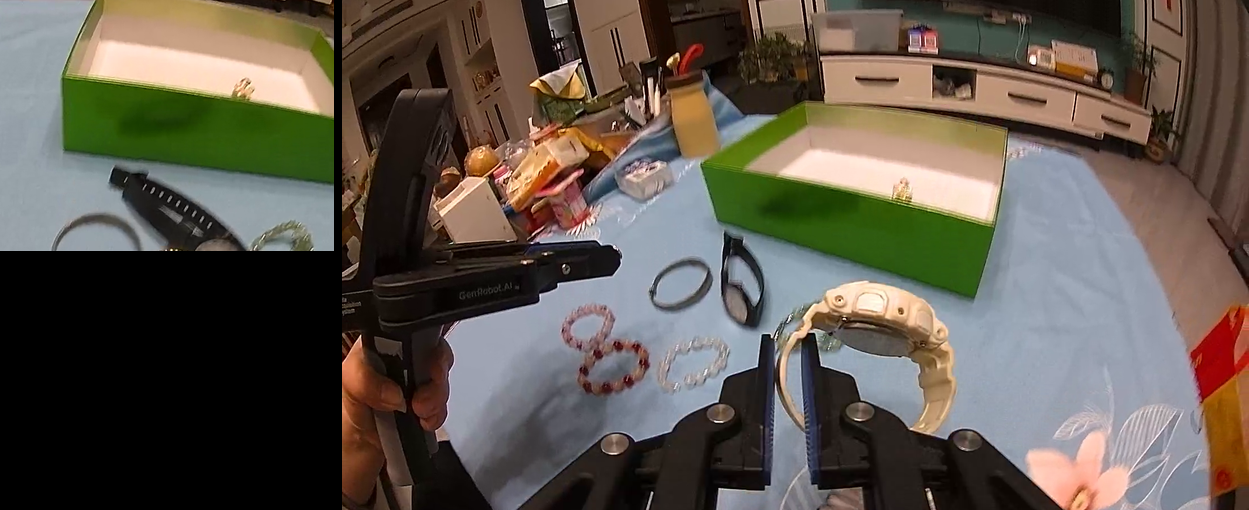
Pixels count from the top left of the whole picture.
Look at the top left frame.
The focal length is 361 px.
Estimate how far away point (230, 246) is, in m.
0.217
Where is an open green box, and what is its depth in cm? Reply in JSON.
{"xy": [217, 131], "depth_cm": 26.9}
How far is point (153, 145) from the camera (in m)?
0.278
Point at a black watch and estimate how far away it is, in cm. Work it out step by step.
Pixel: (176, 213)
Opposite edges: (163, 239), (189, 197)
Apparent size = sqrt((189 - 163)^2 + (239 - 197)^2) = 49 px
Actual size ≈ 3.4 cm
Distance = focal length * actual size / apparent size = 361 * 3.4 / 49 = 25.0 cm
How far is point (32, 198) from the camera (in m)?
0.245
